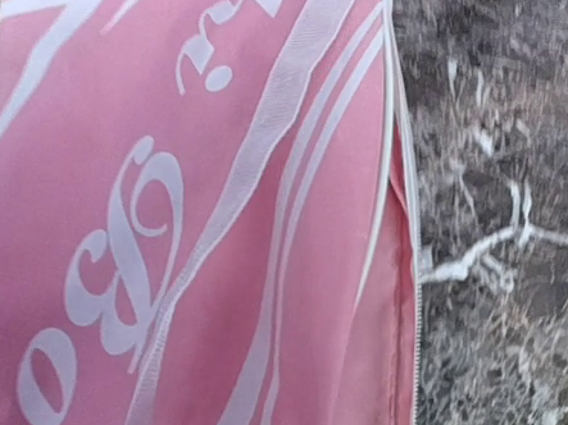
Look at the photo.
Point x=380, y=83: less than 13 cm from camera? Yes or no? no
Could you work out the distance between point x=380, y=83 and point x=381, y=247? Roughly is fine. Approximately 8 cm.
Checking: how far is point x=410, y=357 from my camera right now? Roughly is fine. I'd say 15 cm.
